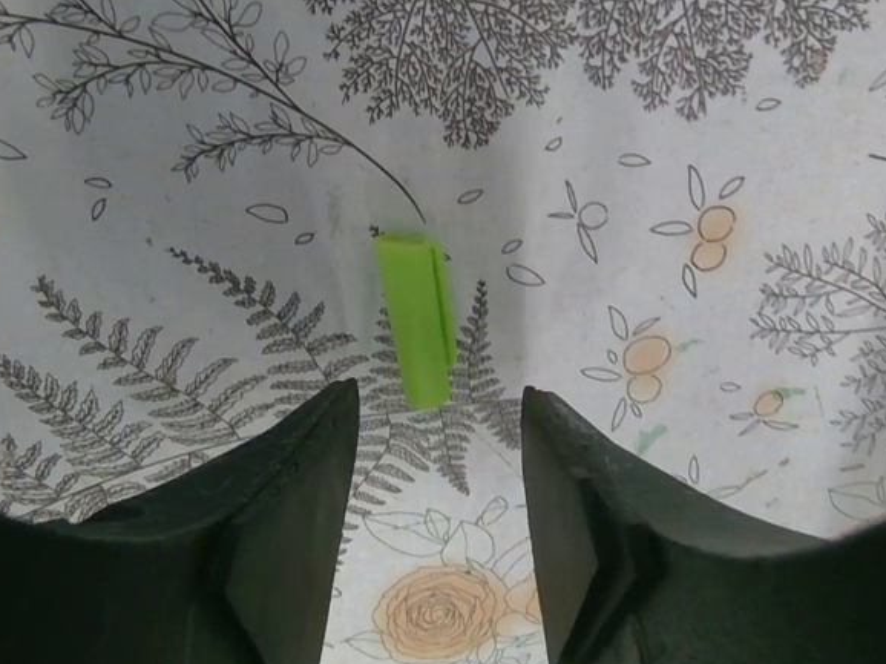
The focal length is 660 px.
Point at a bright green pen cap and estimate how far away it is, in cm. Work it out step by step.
Pixel: (410, 255)
Opposite edges: (389, 324), (451, 312)
Size in the image = sqrt((451 - 389)^2 + (324 - 312)^2) = 63 px
True size ≈ 1.4 cm
Distance = focal length * true size / size in the image = 660 * 1.4 / 63 = 14.7 cm
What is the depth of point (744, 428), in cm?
18.5
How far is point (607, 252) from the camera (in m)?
0.156
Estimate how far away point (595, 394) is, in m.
0.172
